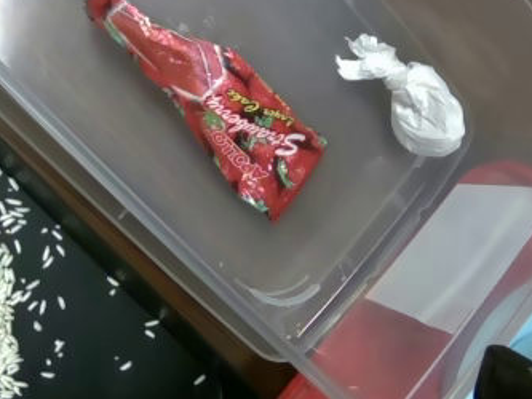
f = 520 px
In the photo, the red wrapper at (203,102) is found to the left of the gripper.
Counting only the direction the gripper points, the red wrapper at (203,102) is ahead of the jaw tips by 0.174 meters.
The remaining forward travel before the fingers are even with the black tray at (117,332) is 0.121 meters.
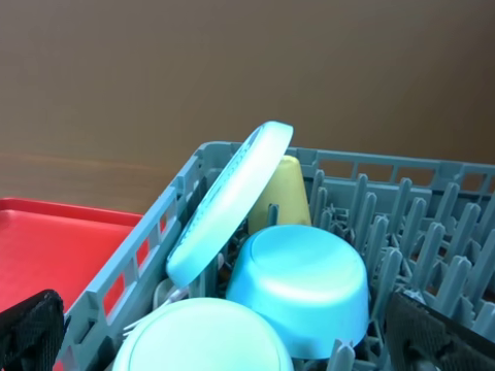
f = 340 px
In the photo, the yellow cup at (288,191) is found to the right of the gripper.
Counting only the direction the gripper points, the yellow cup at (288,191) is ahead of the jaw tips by 0.249 meters.
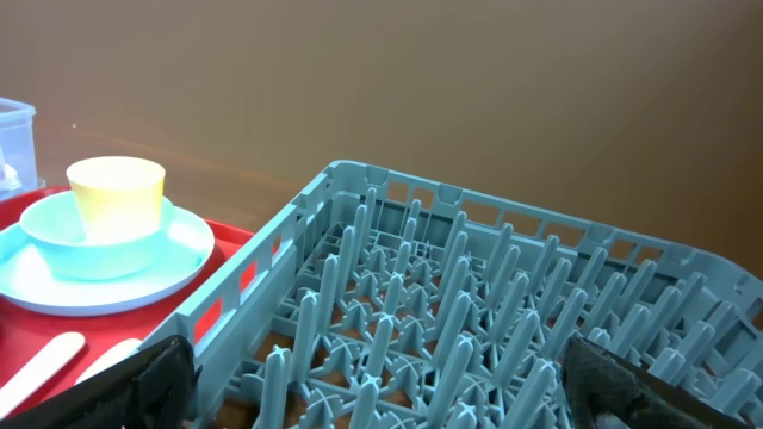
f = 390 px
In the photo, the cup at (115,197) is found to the left of the gripper.
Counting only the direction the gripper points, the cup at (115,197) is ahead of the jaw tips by 0.231 meters.
